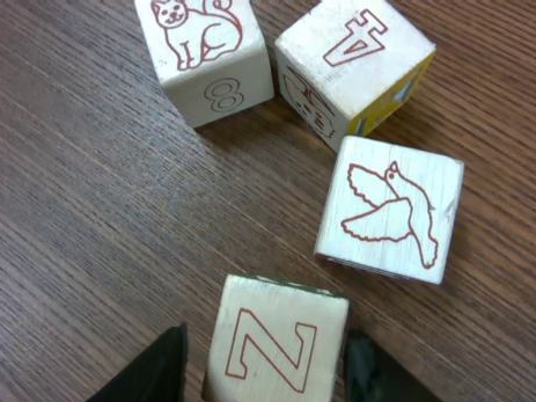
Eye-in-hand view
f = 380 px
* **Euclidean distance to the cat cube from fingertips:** 7.7 centimeters
